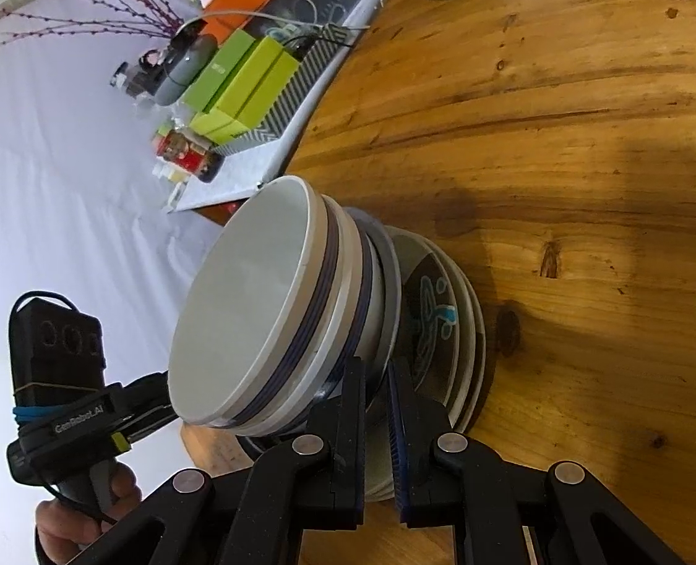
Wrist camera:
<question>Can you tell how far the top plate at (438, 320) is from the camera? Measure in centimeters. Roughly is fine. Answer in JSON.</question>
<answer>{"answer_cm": 15}</answer>
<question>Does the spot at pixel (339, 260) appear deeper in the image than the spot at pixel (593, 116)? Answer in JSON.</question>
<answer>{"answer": false}</answer>
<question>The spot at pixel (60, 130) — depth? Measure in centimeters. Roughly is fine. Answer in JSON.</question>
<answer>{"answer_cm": 82}</answer>
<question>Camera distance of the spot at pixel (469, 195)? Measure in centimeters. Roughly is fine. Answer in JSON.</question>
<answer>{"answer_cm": 21}</answer>
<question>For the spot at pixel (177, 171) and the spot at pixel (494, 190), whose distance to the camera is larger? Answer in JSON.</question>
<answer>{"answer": "spot at pixel (177, 171)"}</answer>
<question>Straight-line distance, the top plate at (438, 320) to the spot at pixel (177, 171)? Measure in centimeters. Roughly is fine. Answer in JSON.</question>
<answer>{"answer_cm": 103}</answer>
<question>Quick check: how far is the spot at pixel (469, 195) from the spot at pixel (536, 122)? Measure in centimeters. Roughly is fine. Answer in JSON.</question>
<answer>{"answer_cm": 6}</answer>
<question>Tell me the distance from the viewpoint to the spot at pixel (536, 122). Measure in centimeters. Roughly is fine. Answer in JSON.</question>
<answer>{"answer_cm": 19}</answer>
